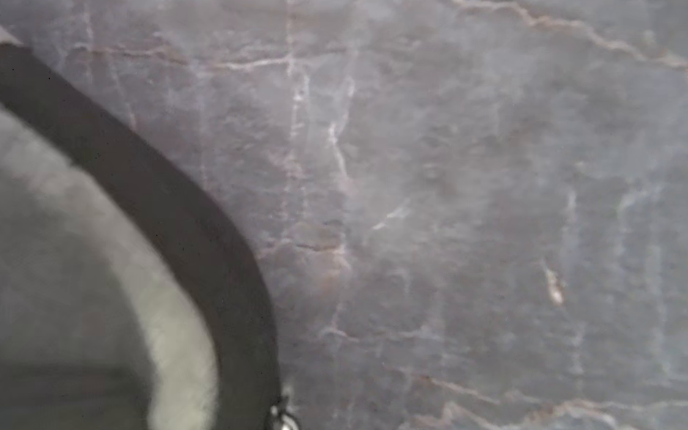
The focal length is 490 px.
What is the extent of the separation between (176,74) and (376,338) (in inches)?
2.54

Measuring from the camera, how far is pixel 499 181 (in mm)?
94

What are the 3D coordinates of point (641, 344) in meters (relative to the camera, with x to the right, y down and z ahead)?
(0.051, 0.021, 0.097)

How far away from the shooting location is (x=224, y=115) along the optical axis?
97 mm

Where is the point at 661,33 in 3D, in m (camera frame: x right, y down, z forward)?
(0.050, -0.027, 0.088)

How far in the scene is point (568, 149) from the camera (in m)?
0.092

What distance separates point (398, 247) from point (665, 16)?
5.5 centimetres

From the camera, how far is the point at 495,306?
98mm

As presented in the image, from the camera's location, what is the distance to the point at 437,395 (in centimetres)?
10.2

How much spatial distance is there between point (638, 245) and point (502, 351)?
0.094 feet

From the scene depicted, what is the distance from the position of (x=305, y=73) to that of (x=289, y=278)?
3.8 centimetres

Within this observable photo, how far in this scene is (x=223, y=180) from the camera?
0.100 meters

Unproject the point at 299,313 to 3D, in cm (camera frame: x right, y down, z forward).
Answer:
(-1.0, 1.9, 10.3)

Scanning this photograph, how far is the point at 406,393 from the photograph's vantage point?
0.337 ft

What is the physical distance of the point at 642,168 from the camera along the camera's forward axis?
9.2cm

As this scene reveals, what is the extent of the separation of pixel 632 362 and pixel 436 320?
0.034 m

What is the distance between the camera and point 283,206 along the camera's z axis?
9.9cm
